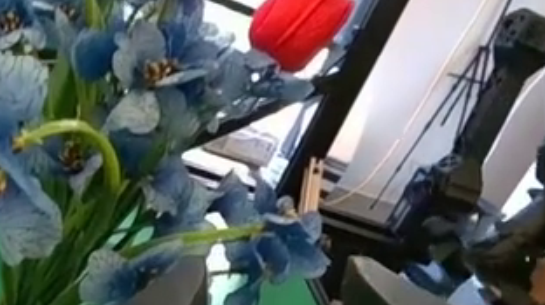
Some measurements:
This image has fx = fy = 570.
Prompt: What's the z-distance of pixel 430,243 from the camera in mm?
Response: approx. 924 mm

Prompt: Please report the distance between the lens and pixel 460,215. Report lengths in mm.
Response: approx. 907 mm

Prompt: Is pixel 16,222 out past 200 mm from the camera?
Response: no

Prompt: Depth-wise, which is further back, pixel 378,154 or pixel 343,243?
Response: pixel 378,154

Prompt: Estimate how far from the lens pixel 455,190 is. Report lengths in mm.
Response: approx. 897 mm

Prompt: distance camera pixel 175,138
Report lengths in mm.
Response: approx. 172 mm

